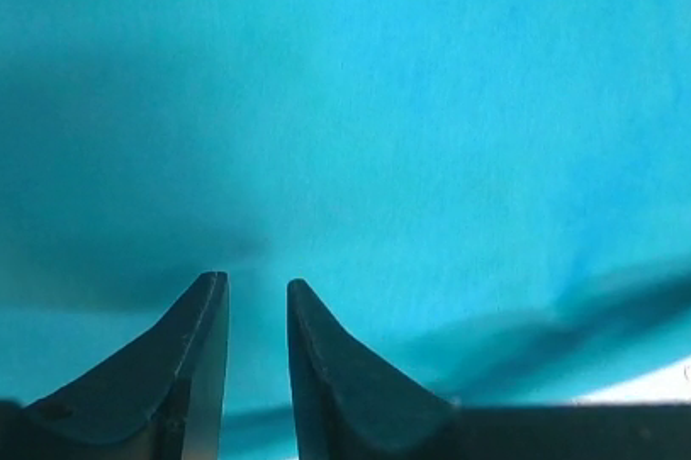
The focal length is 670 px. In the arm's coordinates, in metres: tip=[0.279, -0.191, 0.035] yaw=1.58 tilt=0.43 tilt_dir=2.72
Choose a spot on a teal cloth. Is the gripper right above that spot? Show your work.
Teal cloth: pixel (462, 61)
Spot straight below the gripper: (239, 250)
Error right in the picture ≈ 0.050 m
Error up in the picture ≈ 0.046 m
Picture right, in the arm's axes = (cos(yaw), sin(yaw)) = (cos(1.58), sin(1.58)) = (-0.009, 1.000)
Picture up, in the arm's axes = (-sin(yaw), cos(yaw)) = (-1.000, -0.009)
Move = error right * picture right + error up * picture up = 0.050 * (-0.009, 1.000) + 0.046 * (-1.000, -0.009) = (-0.046, 0.050) m
New position = tip + move = (0.279, -0.191) + (-0.046, 0.050) = (0.233, -0.141) m
Length of the move = sqrt((-0.046)^2 + 0.050^2) = 0.068 m
Lined up (within 0.02 m)? 0.068 >= 0.02, so no
